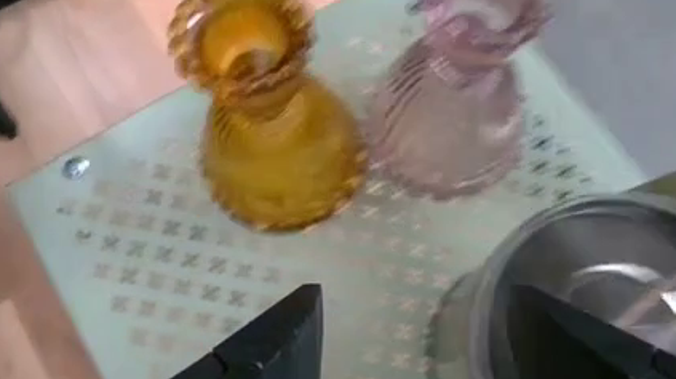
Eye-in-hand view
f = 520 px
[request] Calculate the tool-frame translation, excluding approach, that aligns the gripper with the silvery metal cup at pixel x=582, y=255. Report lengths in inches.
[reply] The lateral and vertical move bringing the gripper in line with the silvery metal cup at pixel x=582, y=255 is 1.6 in to the right and 0.1 in up.
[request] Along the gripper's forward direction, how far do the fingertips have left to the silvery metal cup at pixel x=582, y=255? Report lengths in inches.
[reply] In the gripper's forward direction, the gap from the tips to the silvery metal cup at pixel x=582, y=255 measures 0.8 in.
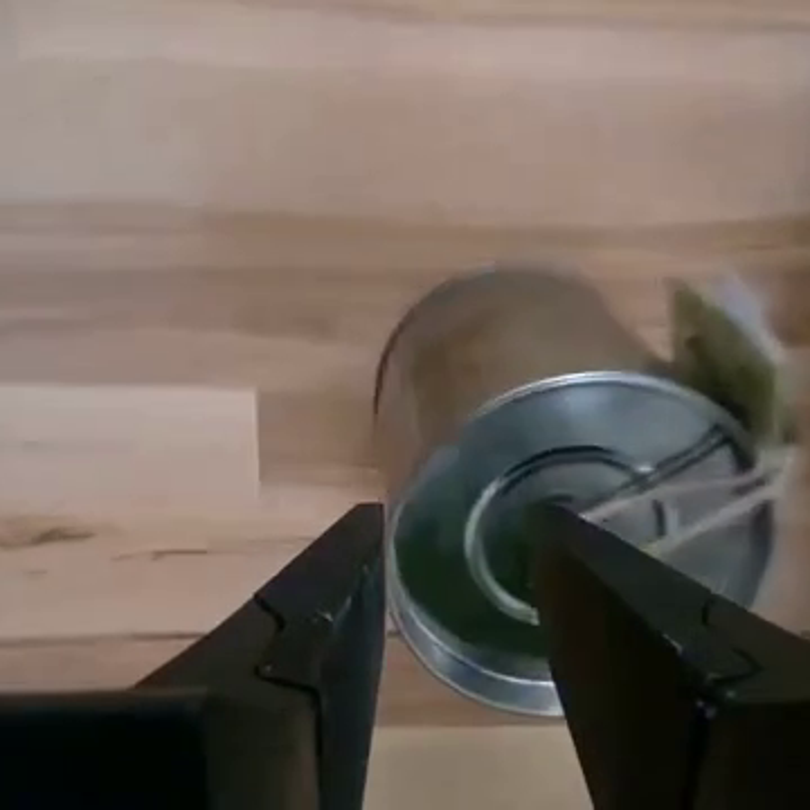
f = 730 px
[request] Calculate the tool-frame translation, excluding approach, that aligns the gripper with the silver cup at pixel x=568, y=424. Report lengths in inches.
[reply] The lateral and vertical move bringing the gripper in line with the silver cup at pixel x=568, y=424 is 0.7 in to the right and 0.3 in up.
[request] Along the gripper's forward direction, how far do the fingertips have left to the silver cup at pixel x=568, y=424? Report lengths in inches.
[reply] In the gripper's forward direction, the gap from the tips to the silver cup at pixel x=568, y=424 measures 0.9 in.
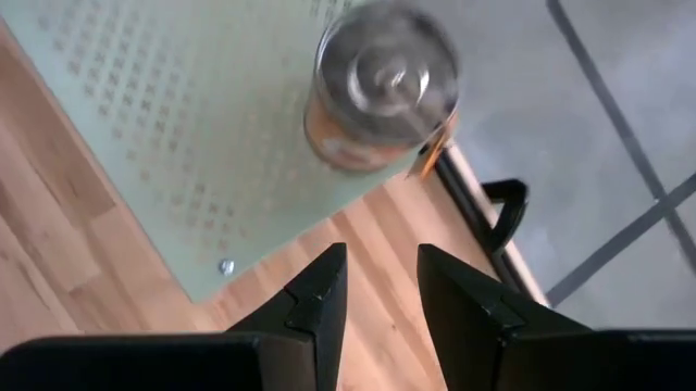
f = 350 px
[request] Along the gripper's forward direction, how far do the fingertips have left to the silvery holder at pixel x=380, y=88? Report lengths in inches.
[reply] In the gripper's forward direction, the gap from the tips to the silvery holder at pixel x=380, y=88 measures 3.4 in.
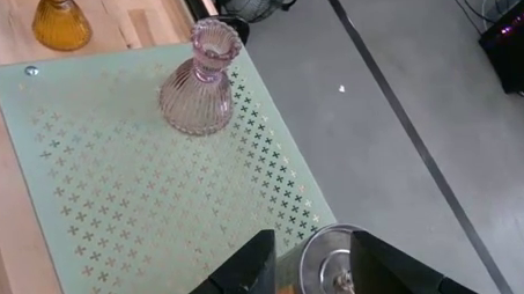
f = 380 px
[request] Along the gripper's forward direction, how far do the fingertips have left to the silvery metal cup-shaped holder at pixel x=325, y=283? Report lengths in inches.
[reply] In the gripper's forward direction, the gap from the tips to the silvery metal cup-shaped holder at pixel x=325, y=283 measures 4.1 in.
